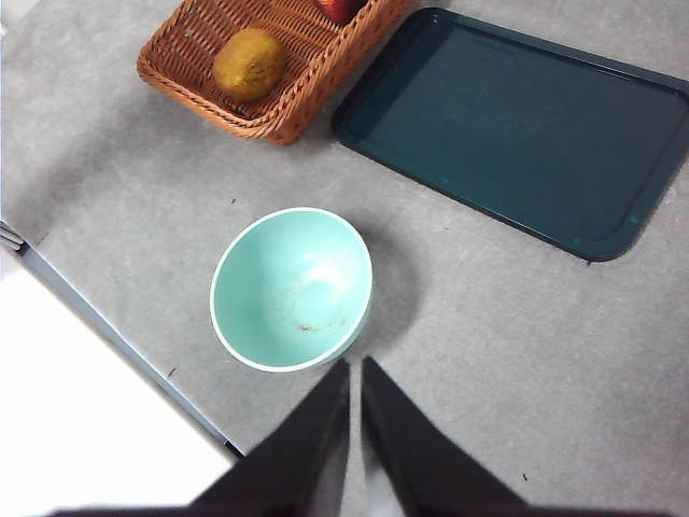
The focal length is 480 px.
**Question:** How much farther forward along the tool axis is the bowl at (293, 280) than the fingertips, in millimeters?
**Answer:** 260mm

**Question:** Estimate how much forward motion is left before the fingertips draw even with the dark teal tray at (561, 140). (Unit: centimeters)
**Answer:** 28.3cm

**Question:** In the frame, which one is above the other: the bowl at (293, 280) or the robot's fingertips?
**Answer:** the bowl at (293, 280)

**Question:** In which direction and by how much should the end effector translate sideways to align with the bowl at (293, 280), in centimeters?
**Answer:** 4.9cm to the left

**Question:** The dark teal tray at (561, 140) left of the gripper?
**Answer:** no

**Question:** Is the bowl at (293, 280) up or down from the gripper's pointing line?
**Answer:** down

